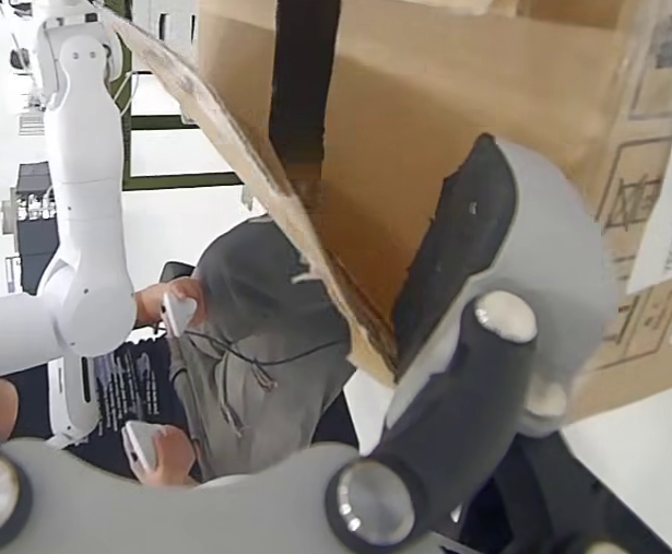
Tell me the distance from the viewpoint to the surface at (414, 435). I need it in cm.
7.3 cm from the camera.
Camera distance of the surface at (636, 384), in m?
It's about 0.197 m away.
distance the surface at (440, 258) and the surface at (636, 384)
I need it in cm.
Just about 12.5 cm.
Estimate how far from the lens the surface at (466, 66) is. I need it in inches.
5.9 in.
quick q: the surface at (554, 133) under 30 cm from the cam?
yes
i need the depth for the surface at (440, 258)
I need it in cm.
Close to 10.2 cm.
